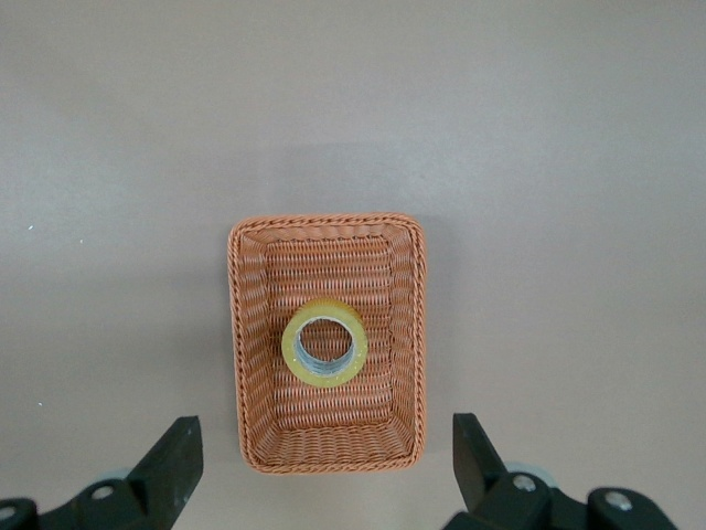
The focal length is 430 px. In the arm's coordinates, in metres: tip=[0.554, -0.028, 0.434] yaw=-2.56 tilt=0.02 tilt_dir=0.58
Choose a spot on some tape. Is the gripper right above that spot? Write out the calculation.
Tape: pixel (317, 372)
Where the gripper would land: (350, 274)
Offset right in the image ≈ -0.046 m
Offset up in the image ≈ -0.126 m
Image right, in the arm's axes = (cos(yaw), sin(yaw)) = (cos(-2.56), sin(-2.56)) = (-0.836, -0.549)
Image up, in the arm's axes = (-sin(yaw), cos(yaw)) = (0.549, -0.836)
Move = offset right × image right + offset up × image up = -0.046 × (-0.836, -0.549) + (-0.126) × (0.549, -0.836) = (-0.031, 0.131) m
Goal = tip + move = (0.554, -0.028) + (-0.031, 0.131) = (0.523, 0.103) m
Length of the move = √((-0.031)² + 0.131²) = 0.135 m
Lined up (within 0.02 m)? 0.135 ≥ 0.02, so no
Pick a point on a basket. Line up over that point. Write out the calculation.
Basket: pixel (361, 260)
Where the gripper would land: (350, 274)
Offset right in the image ≈ 0.015 m
Offset up in the image ≈ 0.020 m
Image right, in the arm's axes = (cos(yaw), sin(yaw)) = (cos(-2.56), sin(-2.56)) = (-0.836, -0.549)
Image up, in the arm's axes = (-sin(yaw), cos(yaw)) = (0.549, -0.836)
Move = offset right × image right + offset up × image up = 0.015 × (-0.836, -0.549) + 0.020 × (0.549, -0.836) = (-0.002, -0.025) m
Goal = tip + move = (0.554, -0.028) + (-0.002, -0.025) = (0.552, -0.053) m
Length of the move = √((-0.002)² + (-0.025)²) = 0.025 m
Lined up already (within 0.02 m)? 0.025 ≥ 0.02, so no
